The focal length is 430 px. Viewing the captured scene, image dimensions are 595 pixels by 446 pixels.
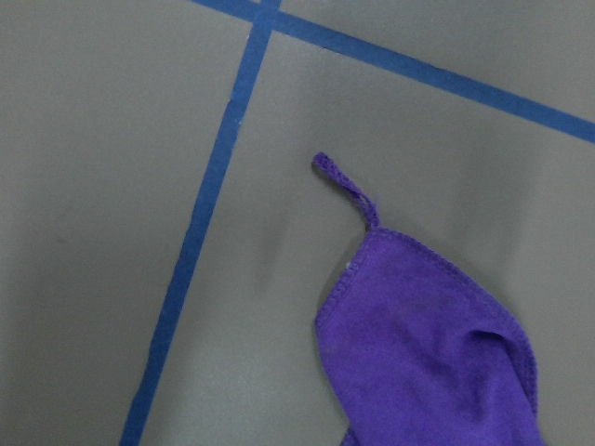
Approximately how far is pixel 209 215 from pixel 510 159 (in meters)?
0.160

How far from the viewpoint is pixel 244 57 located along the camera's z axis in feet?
0.709

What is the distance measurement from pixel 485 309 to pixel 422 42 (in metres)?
0.140

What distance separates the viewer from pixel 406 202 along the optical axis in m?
0.224

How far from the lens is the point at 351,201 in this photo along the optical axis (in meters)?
0.223

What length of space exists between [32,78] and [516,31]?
0.809 feet

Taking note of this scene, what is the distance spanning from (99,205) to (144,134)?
0.043m

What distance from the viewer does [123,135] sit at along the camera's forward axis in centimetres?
21.5

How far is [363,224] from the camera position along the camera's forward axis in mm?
224

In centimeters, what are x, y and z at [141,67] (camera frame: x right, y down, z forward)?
(-7.8, -7.7, 21.4)

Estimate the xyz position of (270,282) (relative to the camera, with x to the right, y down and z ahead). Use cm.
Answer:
(-1.5, 3.1, 22.3)

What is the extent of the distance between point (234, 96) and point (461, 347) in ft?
0.570

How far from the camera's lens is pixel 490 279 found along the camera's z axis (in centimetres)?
22.9

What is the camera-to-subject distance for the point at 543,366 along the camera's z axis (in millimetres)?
234

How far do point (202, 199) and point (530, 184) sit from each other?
0.172 metres

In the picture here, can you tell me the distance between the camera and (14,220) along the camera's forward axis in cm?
21.5

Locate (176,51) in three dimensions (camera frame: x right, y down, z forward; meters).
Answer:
(-0.061, -0.085, 0.214)

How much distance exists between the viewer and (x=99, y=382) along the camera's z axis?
222mm
